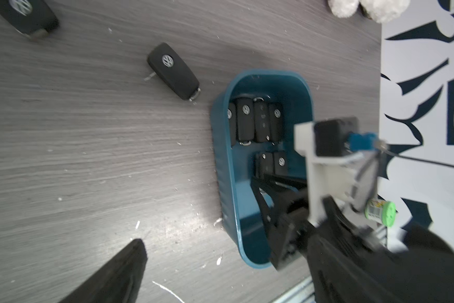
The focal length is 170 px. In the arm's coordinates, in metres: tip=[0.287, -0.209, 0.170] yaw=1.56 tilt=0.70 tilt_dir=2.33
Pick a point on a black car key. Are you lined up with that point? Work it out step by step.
Black car key: pixel (165, 62)
Where the gripper would land if lowered vertically: (163, 191)
Error right in the picture ≈ -0.001 m
Error up in the picture ≈ 0.148 m
Picture right, in the arm's axes = (cos(yaw), sin(yaw)) = (cos(1.56), sin(1.56)) = (0.011, 1.000)
Picture up, in the arm's axes = (-sin(yaw), cos(yaw)) = (-1.000, 0.011)
Move = error right · picture right + error up · picture up = -0.001 · (0.011, 1.000) + 0.148 · (-1.000, 0.011) = (-0.148, 0.001) m
Target = tip + move = (0.287, -0.209) + (-0.148, 0.001) = (0.139, -0.208) m
Distance to move = √((-0.148)² + 0.001²) = 0.148 m
Lined up (within 0.02 m)? 0.148 ≥ 0.02, so no
